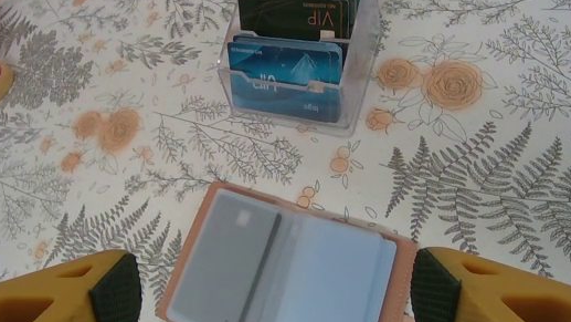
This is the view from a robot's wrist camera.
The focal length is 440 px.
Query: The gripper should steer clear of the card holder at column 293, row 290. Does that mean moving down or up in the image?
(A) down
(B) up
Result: B
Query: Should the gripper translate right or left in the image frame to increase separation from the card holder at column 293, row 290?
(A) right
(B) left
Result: B
